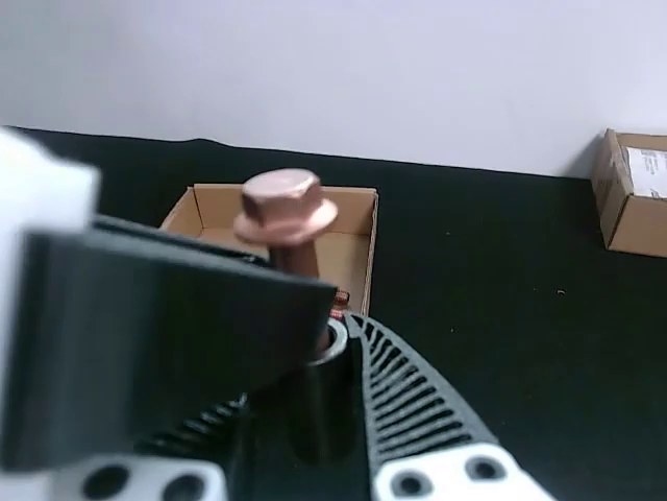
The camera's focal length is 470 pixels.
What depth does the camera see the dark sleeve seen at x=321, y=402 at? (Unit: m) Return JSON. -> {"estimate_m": 0.117}
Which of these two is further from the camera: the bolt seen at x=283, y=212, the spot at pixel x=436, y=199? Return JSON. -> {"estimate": "spot at pixel x=436, y=199"}
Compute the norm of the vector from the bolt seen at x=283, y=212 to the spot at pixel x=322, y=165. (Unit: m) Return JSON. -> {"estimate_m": 0.415}
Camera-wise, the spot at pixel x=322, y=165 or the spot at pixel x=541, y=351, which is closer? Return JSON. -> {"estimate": "spot at pixel x=541, y=351"}
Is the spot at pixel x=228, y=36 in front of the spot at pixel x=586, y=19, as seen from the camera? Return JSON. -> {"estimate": false}
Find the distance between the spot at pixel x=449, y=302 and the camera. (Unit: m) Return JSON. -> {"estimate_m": 0.333}
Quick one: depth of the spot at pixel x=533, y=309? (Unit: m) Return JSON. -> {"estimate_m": 0.324}
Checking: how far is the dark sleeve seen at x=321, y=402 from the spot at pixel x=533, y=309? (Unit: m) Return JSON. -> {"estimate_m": 0.247}
